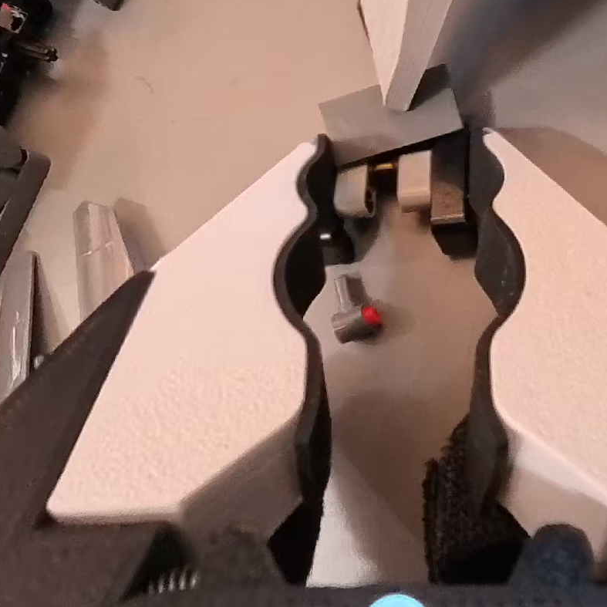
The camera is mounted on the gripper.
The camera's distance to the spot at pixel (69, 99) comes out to 20.6 centimeters.
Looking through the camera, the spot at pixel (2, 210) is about 20.1 centimeters away.
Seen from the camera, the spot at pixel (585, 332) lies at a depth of 7.9 centimeters.
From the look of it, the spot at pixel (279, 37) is 17.3 centimeters from the camera.
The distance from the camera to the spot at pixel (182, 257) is 10.0 centimeters.
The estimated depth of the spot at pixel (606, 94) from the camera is 13.0 centimeters.
